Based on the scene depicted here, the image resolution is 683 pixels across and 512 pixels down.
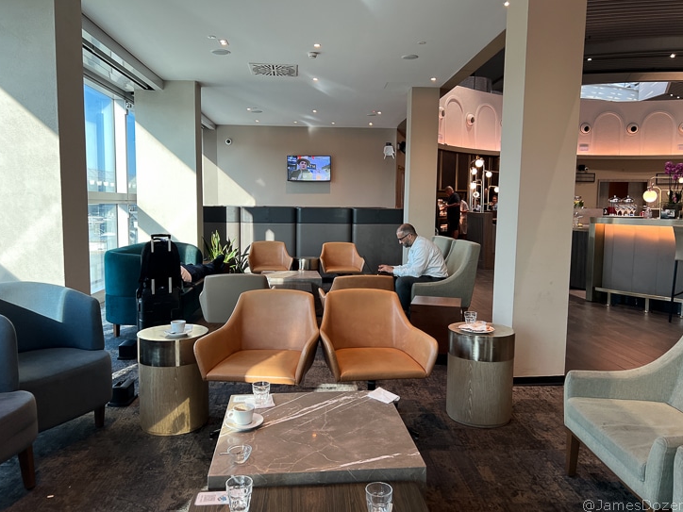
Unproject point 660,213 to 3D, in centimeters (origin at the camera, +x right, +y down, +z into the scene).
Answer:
(482, -64, 734)

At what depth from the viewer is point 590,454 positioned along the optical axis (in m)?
2.85

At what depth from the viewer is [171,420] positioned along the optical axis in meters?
3.01

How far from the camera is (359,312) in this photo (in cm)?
346

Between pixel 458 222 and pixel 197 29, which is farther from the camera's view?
pixel 458 222

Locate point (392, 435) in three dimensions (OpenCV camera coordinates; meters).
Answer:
(0.23, 0.79, 2.14)

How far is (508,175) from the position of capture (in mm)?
3911

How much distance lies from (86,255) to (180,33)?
2.96 metres

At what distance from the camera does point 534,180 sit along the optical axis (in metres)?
3.76

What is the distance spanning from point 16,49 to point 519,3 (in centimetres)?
385

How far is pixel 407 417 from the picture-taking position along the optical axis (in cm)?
332

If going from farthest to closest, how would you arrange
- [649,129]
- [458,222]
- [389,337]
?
1. [649,129]
2. [458,222]
3. [389,337]

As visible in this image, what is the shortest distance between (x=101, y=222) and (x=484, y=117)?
459 inches

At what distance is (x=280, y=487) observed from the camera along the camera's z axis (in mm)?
1812

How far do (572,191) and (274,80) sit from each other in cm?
534

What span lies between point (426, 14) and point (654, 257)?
453 cm

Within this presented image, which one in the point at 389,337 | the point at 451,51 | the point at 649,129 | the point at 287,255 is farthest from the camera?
the point at 649,129

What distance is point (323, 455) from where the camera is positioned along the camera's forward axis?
195 cm

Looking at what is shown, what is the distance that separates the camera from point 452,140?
14.0 metres

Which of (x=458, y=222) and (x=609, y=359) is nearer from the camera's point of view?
(x=609, y=359)

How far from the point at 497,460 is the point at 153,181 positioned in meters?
6.74

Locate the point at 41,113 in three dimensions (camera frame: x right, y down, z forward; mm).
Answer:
(-2284, -1083, 3690)

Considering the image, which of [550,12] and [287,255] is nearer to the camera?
[550,12]
